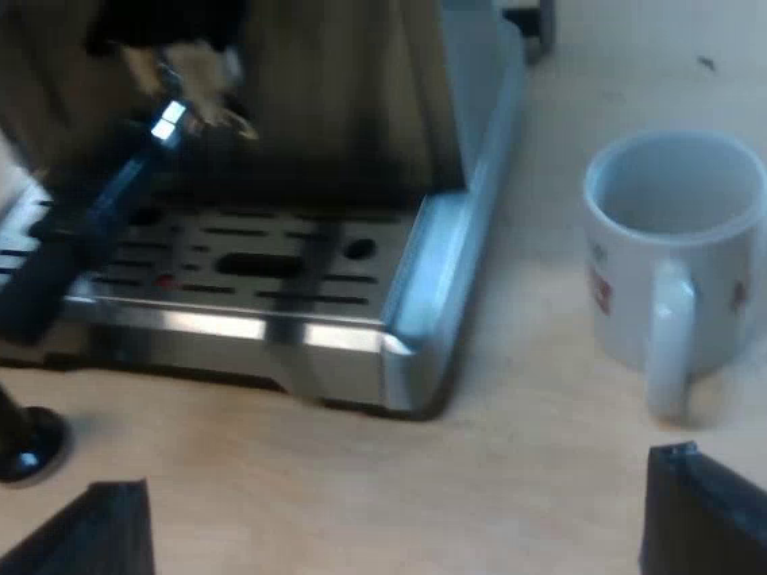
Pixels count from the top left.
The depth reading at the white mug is 0.368 meters.
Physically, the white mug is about 0.126 meters in length.
